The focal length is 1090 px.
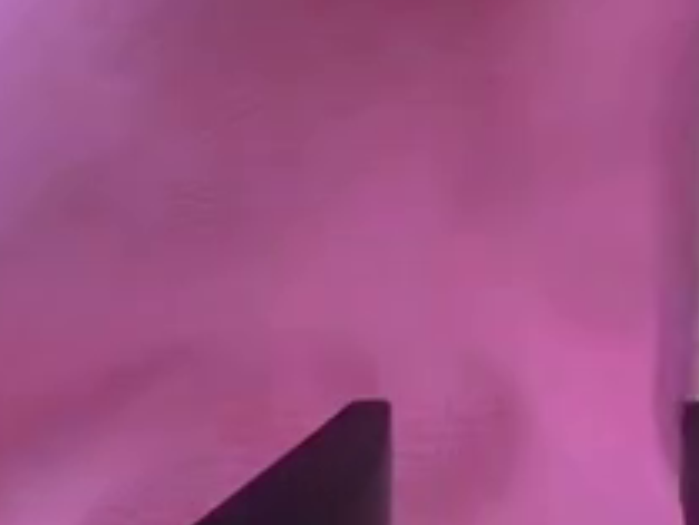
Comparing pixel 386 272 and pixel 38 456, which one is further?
pixel 386 272

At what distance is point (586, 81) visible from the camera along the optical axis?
0.680ft

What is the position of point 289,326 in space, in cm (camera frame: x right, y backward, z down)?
(-1.0, -18.3, 1.1)

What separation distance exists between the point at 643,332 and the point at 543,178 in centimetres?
3.5

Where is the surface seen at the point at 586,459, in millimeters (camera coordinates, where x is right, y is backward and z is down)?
(42, -189, 35)

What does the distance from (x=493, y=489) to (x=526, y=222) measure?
0.049 meters

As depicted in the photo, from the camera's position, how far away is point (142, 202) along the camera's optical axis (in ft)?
0.572

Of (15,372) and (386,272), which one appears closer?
(15,372)

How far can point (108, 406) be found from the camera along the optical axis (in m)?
0.172

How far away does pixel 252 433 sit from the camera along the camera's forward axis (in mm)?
176

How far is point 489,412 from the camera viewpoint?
0.187 m

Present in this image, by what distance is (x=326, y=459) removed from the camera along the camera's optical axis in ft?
0.292

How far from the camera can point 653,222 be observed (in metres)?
0.210

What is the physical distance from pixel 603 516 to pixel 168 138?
9.8 cm

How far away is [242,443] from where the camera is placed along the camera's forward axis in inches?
6.90

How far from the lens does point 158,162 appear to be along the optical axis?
176 millimetres

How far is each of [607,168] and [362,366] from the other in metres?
0.064

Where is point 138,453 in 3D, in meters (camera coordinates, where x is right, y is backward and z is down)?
(-0.032, -0.171, 0.029)

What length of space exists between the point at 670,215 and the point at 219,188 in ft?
0.298
